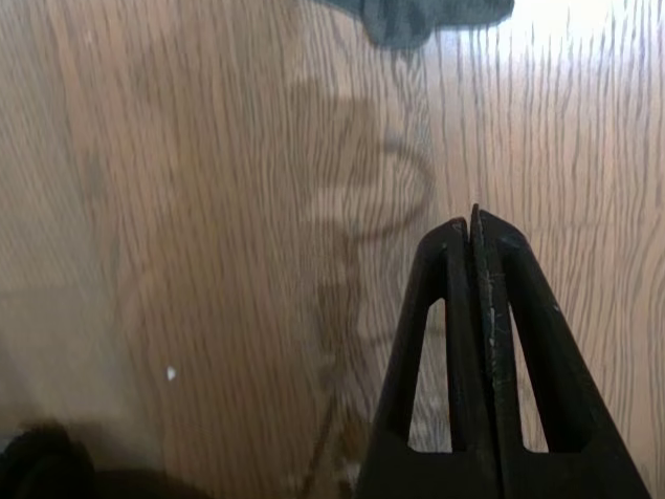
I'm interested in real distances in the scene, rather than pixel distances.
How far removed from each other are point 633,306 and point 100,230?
0.399m

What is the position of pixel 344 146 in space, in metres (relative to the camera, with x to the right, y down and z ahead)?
(0.007, -0.071, 0.468)

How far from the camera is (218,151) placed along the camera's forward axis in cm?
47.8

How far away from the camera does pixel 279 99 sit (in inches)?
18.22

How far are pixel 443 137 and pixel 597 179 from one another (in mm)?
114

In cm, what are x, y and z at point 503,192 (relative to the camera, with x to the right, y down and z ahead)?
(12.0, -4.1, 46.8)

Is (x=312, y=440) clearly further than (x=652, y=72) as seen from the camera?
Yes

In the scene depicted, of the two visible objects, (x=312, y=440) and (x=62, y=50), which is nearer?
(x=62, y=50)

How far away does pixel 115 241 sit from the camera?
0.507m

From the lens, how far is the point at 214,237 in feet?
1.637

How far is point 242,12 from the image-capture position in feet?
1.468

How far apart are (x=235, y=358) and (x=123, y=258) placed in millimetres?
111

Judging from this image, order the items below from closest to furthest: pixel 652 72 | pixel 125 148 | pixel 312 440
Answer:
pixel 652 72 → pixel 125 148 → pixel 312 440

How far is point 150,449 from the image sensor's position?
0.564m

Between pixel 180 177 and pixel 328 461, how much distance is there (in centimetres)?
25.5

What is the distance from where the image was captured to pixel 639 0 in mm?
419

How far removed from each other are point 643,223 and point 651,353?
108mm

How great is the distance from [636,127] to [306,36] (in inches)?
9.17

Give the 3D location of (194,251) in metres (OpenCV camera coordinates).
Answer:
(-0.101, 0.001, 0.504)

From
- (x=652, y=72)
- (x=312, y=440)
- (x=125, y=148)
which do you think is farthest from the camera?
(x=312, y=440)

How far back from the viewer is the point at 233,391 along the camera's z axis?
21.23 inches

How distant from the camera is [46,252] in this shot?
51.5 centimetres

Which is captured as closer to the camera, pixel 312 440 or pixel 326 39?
pixel 326 39
